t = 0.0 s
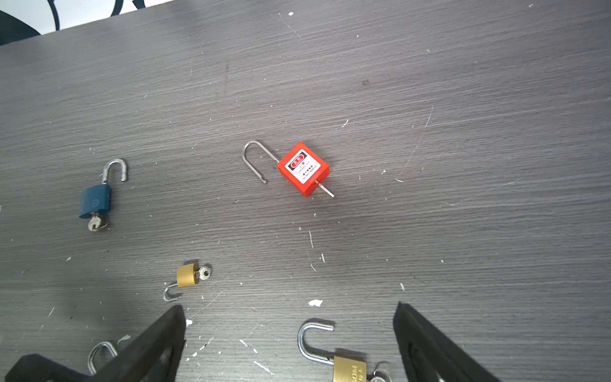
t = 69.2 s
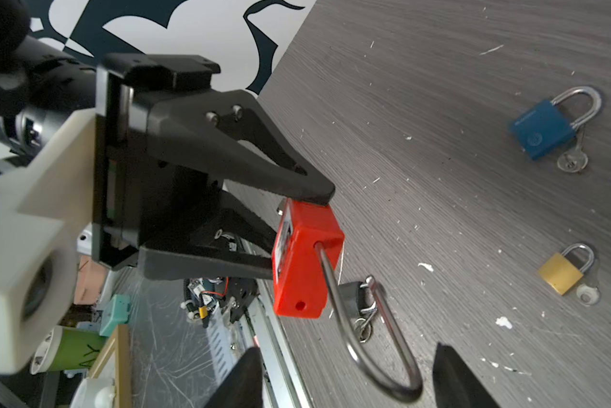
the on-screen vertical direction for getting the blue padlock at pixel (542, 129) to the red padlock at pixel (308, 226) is down
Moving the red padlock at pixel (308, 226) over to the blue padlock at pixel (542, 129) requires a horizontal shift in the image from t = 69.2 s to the right.
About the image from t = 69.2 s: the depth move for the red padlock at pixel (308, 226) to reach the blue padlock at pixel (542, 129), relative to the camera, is farther
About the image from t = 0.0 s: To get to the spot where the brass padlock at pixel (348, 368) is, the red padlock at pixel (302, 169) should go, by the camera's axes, 3.7 cm right, 16.2 cm down and 5.1 cm back.
